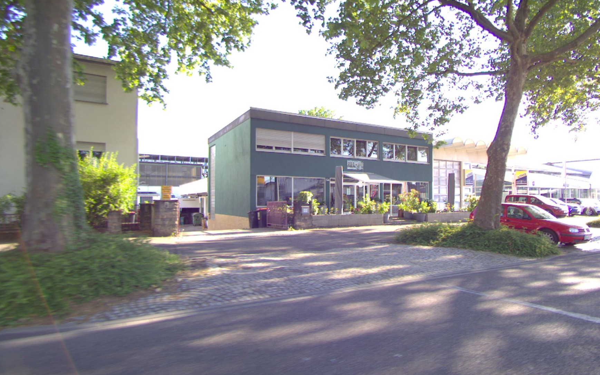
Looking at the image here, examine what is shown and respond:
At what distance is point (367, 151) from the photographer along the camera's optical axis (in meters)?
26.3

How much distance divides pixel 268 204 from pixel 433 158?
1669cm

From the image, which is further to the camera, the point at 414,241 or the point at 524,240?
the point at 414,241

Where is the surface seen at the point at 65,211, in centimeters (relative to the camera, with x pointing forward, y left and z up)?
(601, 404, -40)

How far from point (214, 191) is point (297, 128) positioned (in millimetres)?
9514

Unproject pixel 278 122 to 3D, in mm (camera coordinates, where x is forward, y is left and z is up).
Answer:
(21241, 1286, 3917)

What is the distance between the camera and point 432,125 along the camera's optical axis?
15529mm

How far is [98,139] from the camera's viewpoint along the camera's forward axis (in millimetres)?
16958

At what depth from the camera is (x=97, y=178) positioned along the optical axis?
42.0 feet

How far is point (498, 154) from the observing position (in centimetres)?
1116

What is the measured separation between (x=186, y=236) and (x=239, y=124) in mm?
10910

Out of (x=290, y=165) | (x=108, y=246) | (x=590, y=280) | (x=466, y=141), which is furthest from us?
(x=466, y=141)

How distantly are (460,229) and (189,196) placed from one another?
39.0 metres

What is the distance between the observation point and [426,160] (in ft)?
89.9

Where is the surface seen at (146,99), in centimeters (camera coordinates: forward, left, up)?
(1293, 570, 315)

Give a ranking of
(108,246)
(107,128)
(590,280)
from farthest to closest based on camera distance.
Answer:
1. (107,128)
2. (590,280)
3. (108,246)

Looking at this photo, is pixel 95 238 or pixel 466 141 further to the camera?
pixel 466 141

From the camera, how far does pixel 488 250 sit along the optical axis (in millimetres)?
9583

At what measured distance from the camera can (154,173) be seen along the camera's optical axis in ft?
198

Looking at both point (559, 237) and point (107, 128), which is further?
point (107, 128)

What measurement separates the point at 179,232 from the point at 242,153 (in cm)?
860

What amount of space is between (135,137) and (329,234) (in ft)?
37.5

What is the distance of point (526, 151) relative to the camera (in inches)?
1250
